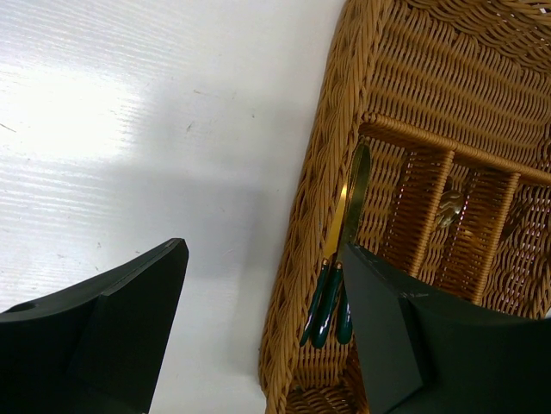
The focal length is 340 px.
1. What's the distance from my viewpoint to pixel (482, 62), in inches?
Around 12.6 in.
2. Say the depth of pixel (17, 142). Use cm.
That's 21.8 cm.
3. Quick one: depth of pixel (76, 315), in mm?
Depth: 70 mm.
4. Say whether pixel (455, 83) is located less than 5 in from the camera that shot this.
no
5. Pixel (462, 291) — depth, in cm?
It's 33.1 cm away.
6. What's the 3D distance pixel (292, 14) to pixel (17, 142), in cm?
It's about 21.4 cm.
